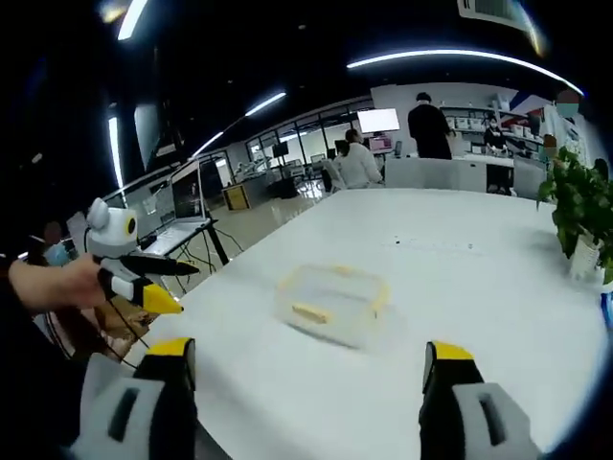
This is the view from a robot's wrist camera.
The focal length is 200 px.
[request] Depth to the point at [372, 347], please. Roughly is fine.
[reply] 27 centimeters
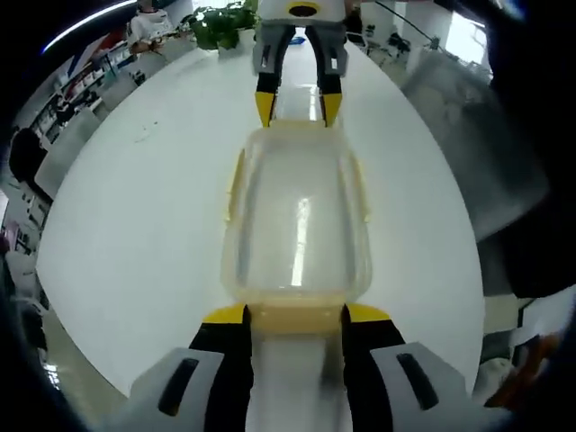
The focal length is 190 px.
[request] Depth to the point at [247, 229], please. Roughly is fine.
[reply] 19 centimeters
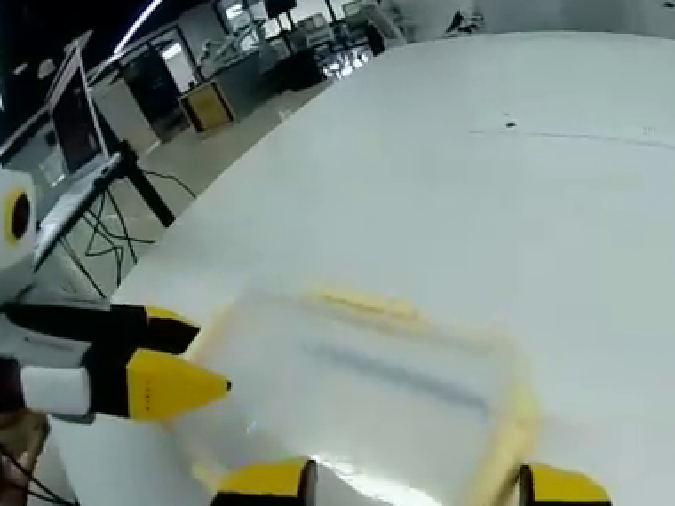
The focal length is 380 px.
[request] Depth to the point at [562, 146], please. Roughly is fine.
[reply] 33 centimeters
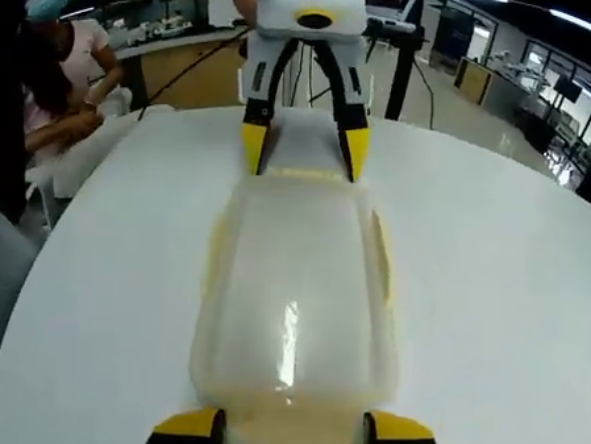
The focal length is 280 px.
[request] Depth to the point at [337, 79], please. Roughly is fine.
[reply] 22 centimeters
